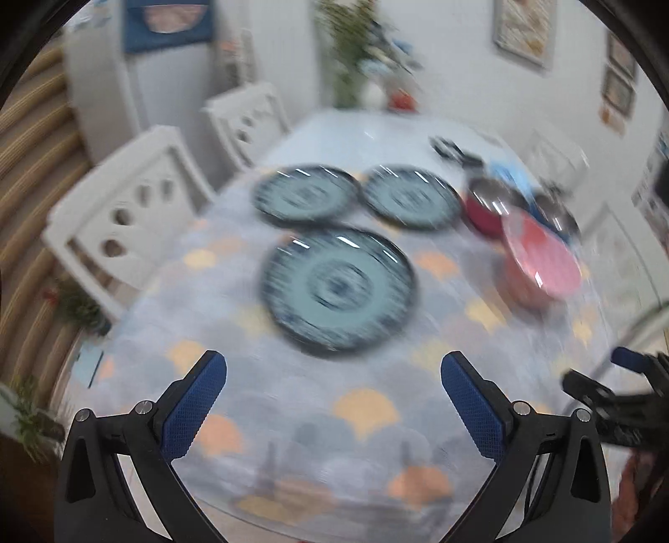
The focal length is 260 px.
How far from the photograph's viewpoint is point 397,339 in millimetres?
259

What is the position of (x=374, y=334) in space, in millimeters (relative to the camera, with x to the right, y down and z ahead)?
(42, 56, 251)

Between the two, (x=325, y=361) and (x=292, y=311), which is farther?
(x=292, y=311)

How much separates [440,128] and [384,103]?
244 mm

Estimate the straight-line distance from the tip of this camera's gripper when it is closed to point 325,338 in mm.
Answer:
123

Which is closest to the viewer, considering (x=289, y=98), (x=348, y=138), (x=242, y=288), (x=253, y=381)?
(x=253, y=381)

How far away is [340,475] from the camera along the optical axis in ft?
0.572

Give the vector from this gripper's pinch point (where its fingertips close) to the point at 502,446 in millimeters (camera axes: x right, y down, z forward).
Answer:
(52, 16, -78)

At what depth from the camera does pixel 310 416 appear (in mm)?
210

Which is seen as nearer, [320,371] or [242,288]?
[320,371]

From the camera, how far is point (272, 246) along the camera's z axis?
0.348 metres

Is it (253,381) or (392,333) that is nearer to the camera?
(253,381)

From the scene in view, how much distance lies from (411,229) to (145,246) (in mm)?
486

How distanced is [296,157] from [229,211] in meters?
0.253

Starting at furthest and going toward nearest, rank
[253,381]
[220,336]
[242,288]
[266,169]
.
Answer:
1. [266,169]
2. [242,288]
3. [220,336]
4. [253,381]

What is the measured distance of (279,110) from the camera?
768mm

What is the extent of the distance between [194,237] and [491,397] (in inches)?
16.15

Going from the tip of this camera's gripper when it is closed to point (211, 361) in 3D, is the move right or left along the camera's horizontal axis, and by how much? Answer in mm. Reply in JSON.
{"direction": "left", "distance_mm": 50}

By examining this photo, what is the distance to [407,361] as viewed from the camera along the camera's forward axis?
24.3 cm

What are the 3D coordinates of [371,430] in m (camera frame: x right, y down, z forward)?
(0.036, 0.136, 0.200)

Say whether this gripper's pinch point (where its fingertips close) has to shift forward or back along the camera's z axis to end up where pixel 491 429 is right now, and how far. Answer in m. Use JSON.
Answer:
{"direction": "back", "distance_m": 0.070}

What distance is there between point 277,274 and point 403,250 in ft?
0.556

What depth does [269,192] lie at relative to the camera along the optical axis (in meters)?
0.426

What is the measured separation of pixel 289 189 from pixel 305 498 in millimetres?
452

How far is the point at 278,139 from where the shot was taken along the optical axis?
30.72 inches

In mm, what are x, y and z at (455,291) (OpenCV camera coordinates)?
(156, 16, 296)

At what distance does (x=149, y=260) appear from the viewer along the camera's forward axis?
0.413m
